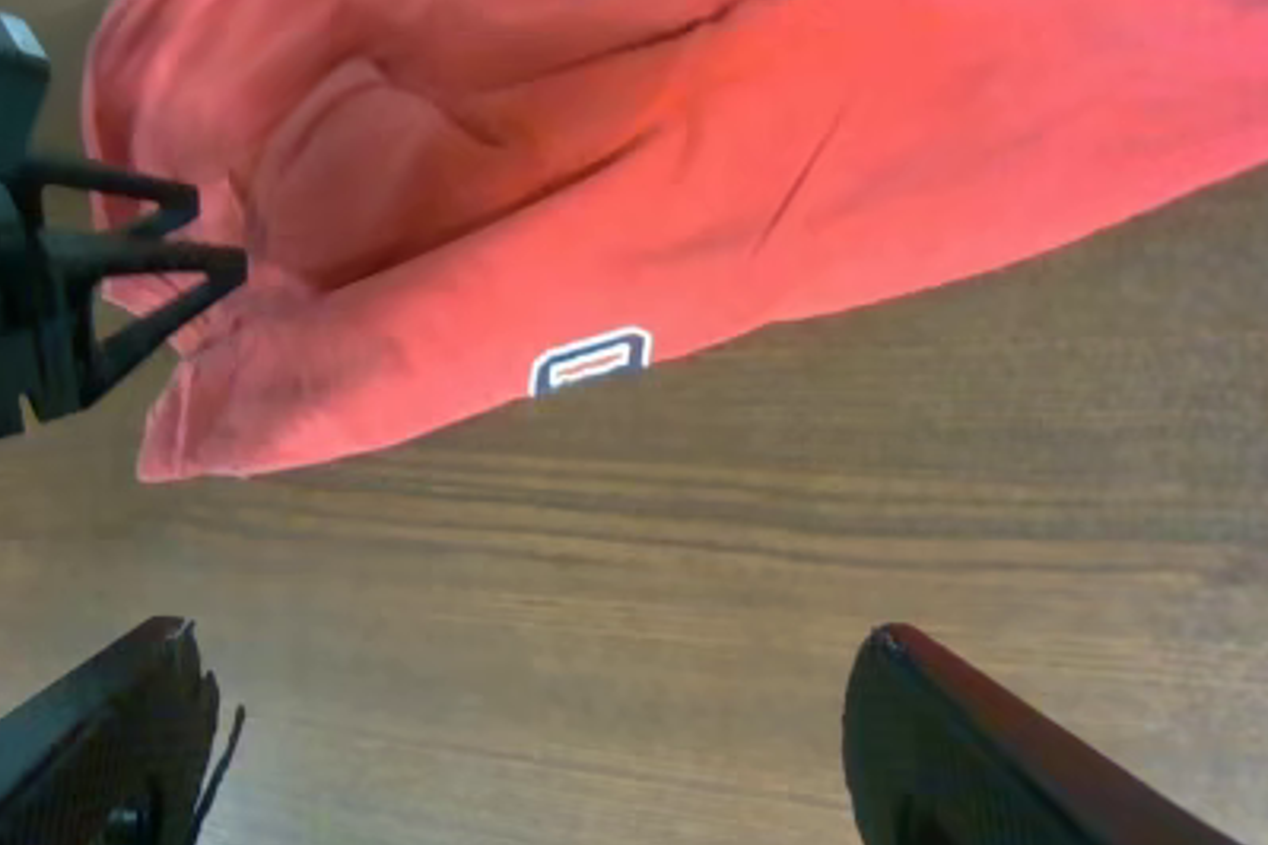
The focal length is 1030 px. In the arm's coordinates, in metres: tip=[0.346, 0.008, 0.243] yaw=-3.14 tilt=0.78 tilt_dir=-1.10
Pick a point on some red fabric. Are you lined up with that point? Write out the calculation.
Red fabric: at (700, 61)
Spot straight below the gripper: (866, 596)
Gap right in the image ≈ -0.044 m
Gap up in the image ≈ 0.187 m
Image right, in the arm's axes = (cos(yaw), sin(yaw)) = (cos(-3.14), sin(-3.14)) = (-1.000, -0.002)
Image up, in the arm's axes = (-sin(yaw), cos(yaw)) = (0.002, -1.000)
Move = gap right · image right + gap up · image up = -0.044 · (-1.000, -0.002) + 0.187 · (0.002, -1.000) = (0.044, -0.187) m
New position = tip + move = (0.346, 0.008) + (0.044, -0.187) = (0.390, -0.179) m
Distance to move = √(0.044² + (-0.187)²) = 0.192 m
Lined up (within 0.02 m)? 0.192 ≥ 0.02, so no
